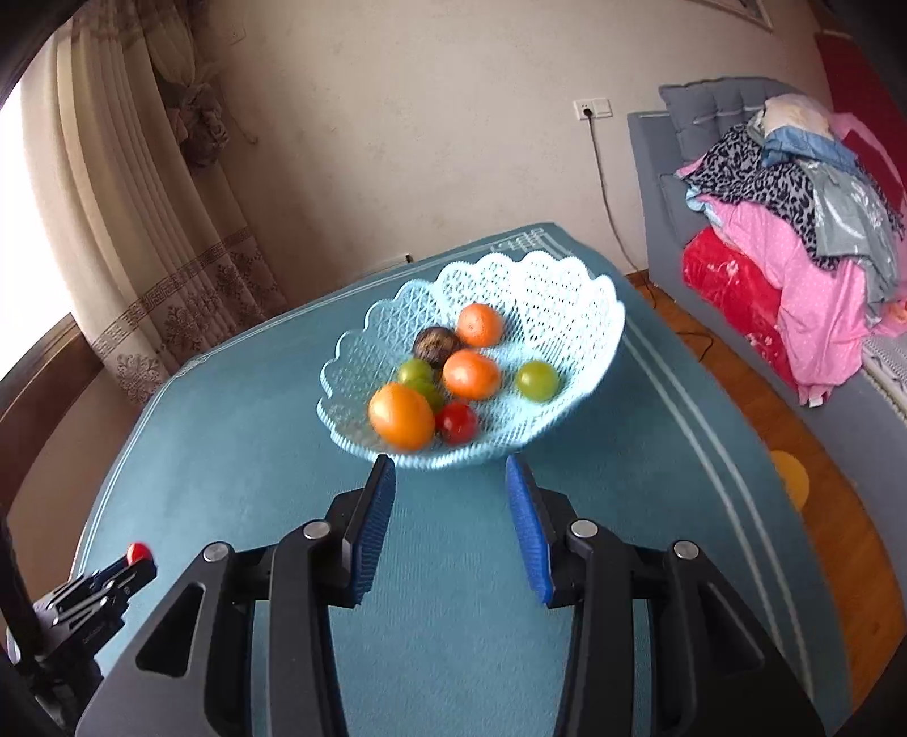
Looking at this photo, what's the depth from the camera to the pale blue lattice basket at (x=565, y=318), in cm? 26.3 cm
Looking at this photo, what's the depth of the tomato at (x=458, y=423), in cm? 21.8 cm
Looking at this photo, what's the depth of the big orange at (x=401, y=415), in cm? 20.2 cm
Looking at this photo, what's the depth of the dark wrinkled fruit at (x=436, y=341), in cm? 28.4 cm
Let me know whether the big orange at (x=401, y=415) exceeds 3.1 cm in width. yes
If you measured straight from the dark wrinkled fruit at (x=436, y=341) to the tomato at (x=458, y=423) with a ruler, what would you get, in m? 0.089 m
